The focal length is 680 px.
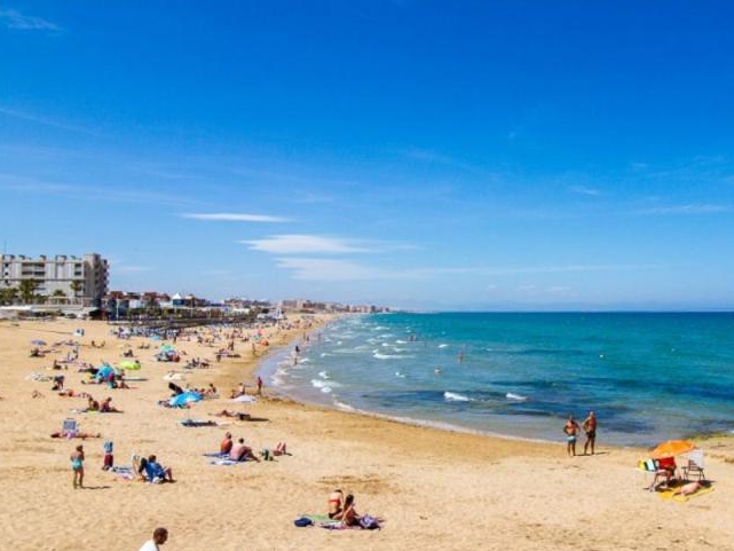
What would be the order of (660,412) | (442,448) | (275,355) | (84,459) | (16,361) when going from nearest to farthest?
1. (84,459)
2. (442,448)
3. (660,412)
4. (16,361)
5. (275,355)

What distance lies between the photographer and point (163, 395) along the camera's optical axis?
35926 mm

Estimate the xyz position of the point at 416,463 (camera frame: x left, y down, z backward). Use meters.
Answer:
(-1.71, 6.20, -22.26)

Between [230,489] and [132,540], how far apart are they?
4657 millimetres

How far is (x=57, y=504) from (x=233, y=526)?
3.74m

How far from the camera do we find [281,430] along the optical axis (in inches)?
1108

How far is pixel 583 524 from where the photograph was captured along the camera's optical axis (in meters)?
14.7

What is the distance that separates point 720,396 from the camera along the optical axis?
131 ft

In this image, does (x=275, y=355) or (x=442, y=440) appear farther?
(x=275, y=355)

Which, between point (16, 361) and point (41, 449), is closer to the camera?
point (41, 449)

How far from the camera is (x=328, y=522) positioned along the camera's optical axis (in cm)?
1416

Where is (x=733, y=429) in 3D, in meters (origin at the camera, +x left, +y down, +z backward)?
(-16.88, 7.14, -29.24)

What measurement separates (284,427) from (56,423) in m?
8.16

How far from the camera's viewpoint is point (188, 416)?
98.0 feet

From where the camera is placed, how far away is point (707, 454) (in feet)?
75.7

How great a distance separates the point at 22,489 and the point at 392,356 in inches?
2394

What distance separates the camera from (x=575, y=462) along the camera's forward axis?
22.3 metres

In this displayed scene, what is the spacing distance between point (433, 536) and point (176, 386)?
23695 mm

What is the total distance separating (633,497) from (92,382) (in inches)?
1203

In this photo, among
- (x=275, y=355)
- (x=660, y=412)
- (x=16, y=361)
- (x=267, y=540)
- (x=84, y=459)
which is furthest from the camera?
(x=275, y=355)

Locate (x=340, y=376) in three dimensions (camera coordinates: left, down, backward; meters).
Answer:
(1.80, 8.07, -54.49)

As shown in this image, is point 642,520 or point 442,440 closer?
point 642,520

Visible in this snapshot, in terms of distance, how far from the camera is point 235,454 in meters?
21.0
